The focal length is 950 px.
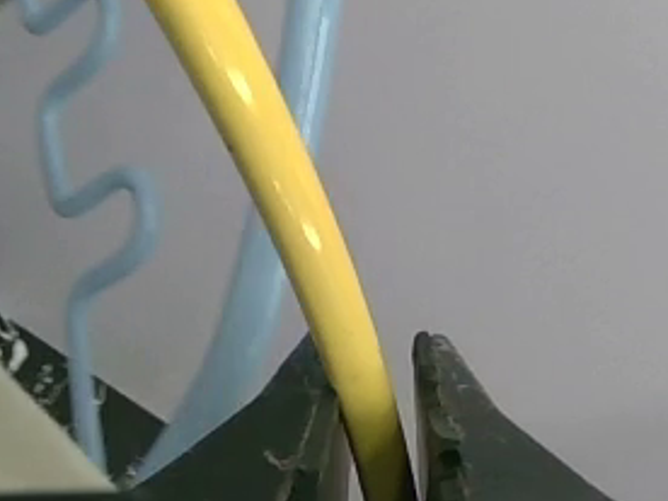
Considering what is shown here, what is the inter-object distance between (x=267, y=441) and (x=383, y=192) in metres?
0.47

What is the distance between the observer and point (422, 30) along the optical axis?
1.651ft

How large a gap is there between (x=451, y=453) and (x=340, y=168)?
1.537 ft

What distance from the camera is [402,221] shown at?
583mm

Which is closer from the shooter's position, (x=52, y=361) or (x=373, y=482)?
(x=373, y=482)

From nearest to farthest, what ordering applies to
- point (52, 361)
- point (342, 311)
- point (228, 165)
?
point (342, 311) → point (228, 165) → point (52, 361)

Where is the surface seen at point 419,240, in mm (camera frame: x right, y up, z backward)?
(55, 6, -592)

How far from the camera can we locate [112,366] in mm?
677

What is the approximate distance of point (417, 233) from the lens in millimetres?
589

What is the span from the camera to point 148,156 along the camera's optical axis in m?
0.56

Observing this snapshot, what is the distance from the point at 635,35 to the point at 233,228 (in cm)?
26.5

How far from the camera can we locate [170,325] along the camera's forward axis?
649 mm

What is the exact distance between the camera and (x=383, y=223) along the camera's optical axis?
585 millimetres

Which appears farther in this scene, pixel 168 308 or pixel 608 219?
pixel 168 308

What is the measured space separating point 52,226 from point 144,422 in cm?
17.9

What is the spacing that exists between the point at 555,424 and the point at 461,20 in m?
0.33

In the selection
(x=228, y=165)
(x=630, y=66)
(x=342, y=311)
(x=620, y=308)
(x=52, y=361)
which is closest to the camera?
(x=342, y=311)

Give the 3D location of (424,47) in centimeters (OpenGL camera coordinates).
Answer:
(5.0, 11.0, -50.9)

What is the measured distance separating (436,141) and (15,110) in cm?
24.2

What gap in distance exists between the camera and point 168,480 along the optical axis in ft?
0.30

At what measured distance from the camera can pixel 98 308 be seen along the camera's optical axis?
64.3 cm

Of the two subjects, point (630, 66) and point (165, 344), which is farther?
point (165, 344)

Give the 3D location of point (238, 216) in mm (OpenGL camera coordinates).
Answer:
(-58, 21, -589)
